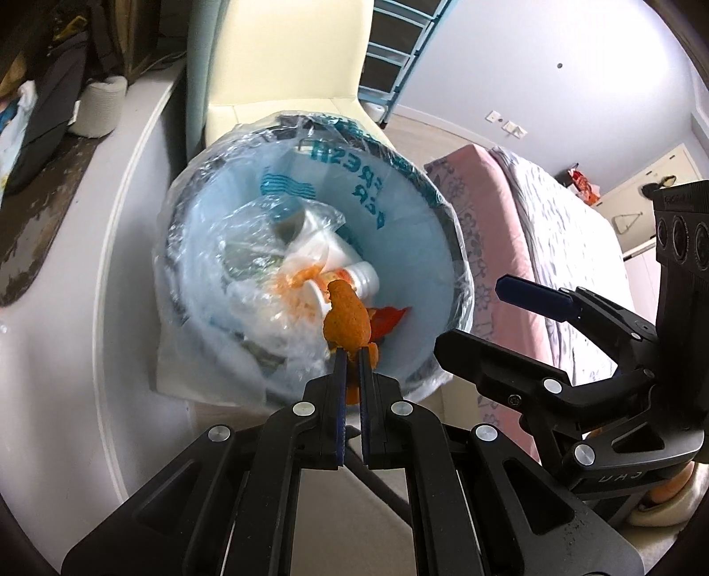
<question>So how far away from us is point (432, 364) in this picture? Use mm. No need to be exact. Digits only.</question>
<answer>183</answer>
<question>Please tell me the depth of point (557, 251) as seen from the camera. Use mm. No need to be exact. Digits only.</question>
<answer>741</answer>
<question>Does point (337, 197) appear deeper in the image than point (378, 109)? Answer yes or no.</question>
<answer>no</answer>
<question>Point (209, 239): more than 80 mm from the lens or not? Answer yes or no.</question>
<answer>yes</answer>
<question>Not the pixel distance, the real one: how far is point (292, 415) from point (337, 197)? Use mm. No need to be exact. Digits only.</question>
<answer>270</answer>
